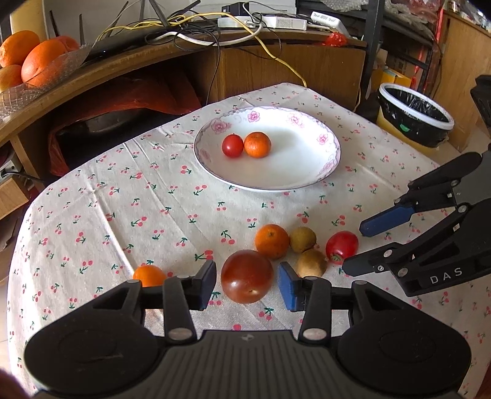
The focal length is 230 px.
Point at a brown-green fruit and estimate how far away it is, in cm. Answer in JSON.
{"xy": [302, 238], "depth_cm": 19.6}
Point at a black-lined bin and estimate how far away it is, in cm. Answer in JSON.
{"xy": [410, 115], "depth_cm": 43.1}
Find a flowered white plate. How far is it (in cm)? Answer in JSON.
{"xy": [304, 155], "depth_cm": 29.0}
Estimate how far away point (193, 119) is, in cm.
34.8
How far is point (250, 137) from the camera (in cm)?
27.3
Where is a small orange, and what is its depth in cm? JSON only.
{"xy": [272, 240], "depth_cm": 19.4}
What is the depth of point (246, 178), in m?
0.263
